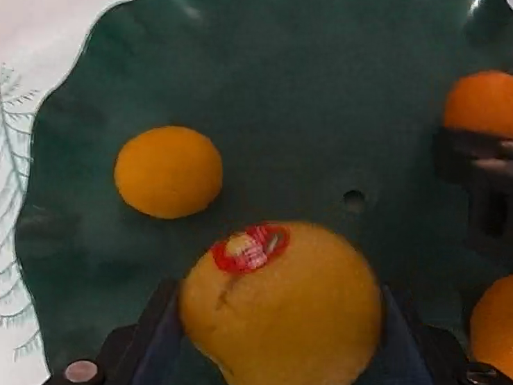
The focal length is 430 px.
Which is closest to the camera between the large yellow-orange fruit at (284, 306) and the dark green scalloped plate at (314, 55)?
the large yellow-orange fruit

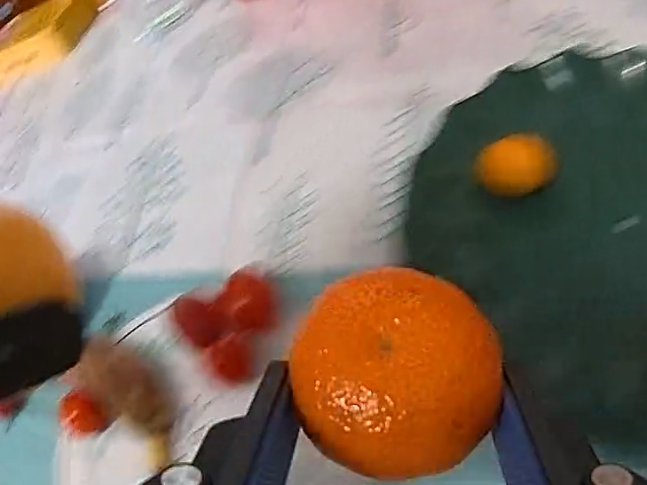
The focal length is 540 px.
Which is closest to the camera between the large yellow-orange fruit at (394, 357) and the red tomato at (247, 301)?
the large yellow-orange fruit

